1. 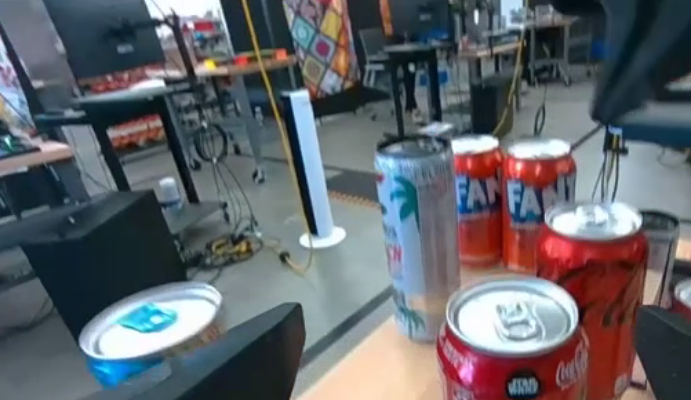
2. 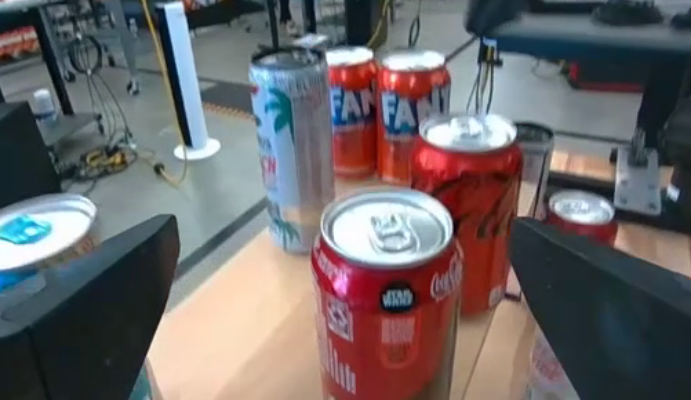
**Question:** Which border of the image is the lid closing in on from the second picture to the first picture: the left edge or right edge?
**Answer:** Right edge.

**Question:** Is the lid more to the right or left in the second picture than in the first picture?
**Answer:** Left.

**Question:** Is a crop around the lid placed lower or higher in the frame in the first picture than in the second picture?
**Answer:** Lower.

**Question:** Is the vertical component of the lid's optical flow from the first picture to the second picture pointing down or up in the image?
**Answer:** Up.

